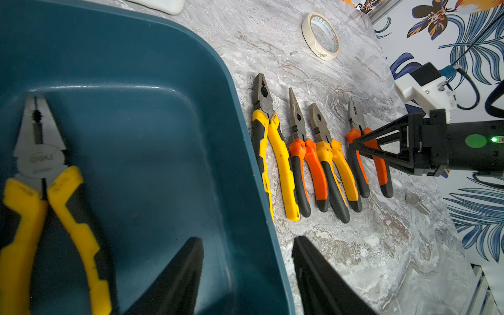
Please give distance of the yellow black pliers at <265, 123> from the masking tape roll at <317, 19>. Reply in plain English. The distance separating the yellow black pliers at <265, 123> and the masking tape roll at <317, 19> is roughly 0.293 meters.
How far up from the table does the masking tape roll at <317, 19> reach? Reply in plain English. In this pose, the height of the masking tape roll at <317, 19> is 0.016 meters.
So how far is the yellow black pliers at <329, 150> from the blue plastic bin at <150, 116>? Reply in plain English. The vector from the yellow black pliers at <329, 150> to the blue plastic bin at <150, 116> has a length of 0.224 meters.
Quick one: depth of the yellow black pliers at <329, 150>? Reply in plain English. By my estimate, the yellow black pliers at <329, 150> are 0.248 meters from the camera.
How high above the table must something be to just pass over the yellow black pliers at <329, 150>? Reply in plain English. Measured up from the table, the highest point of the yellow black pliers at <329, 150> is at 0.021 meters.
